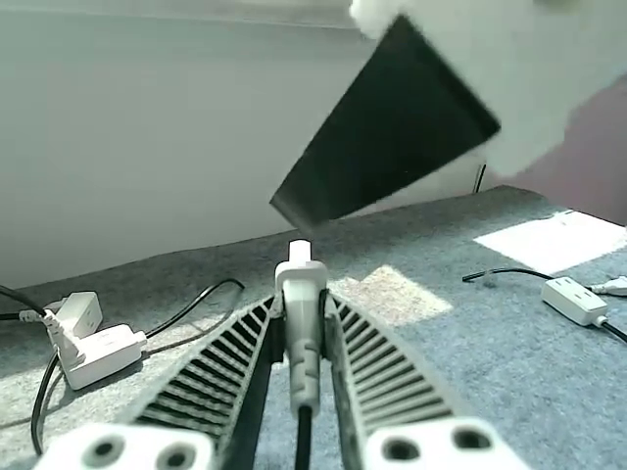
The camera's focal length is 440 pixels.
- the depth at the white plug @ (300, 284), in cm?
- About 13.3 cm.
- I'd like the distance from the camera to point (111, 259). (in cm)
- The camera is 45.0 cm from point (111, 259).
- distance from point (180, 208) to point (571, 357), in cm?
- roughly 38.6 cm
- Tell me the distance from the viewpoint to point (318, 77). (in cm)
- Approximately 49.7 cm.
